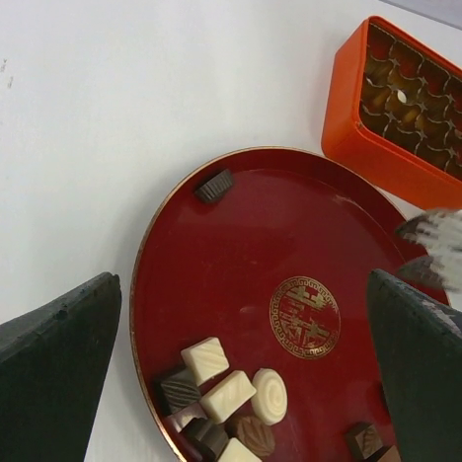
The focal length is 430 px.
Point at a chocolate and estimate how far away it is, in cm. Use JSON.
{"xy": [248, 427], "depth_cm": 28.6}
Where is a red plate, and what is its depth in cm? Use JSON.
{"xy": [257, 262], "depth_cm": 35.8}
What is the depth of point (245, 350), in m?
0.322
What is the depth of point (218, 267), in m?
0.340
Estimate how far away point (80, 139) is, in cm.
33.6
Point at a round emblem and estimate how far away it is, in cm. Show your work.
Location: (303, 304)
Endpoints: (305, 277), (305, 357)
Apparent size = 357 - 277 = 80 px
Actual size ~ 6.7 cm
Depth = focal length * actual size / apparent size = 430 * 6.7 / 80 = 36.0 cm
